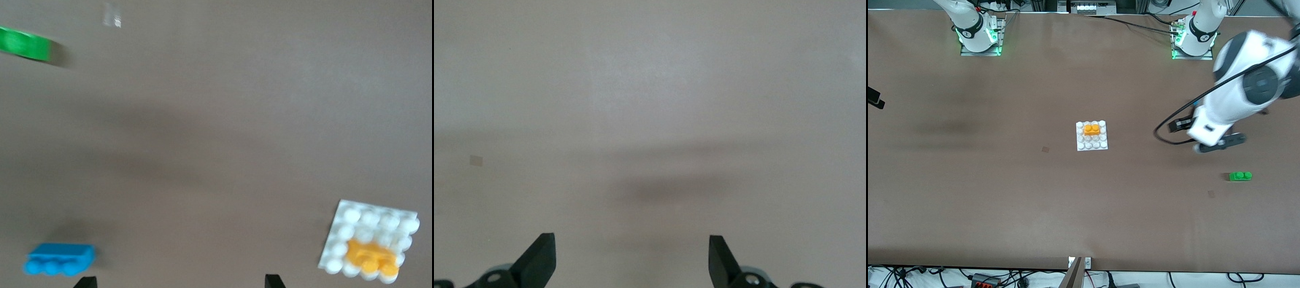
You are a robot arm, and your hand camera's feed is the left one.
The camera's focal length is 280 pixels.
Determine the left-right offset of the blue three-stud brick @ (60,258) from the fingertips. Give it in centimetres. 23.1 centimetres left.
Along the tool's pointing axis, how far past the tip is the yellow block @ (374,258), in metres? Around 0.283 metres forward.
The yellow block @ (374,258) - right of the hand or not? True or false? True.
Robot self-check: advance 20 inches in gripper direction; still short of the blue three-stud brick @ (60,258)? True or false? False.
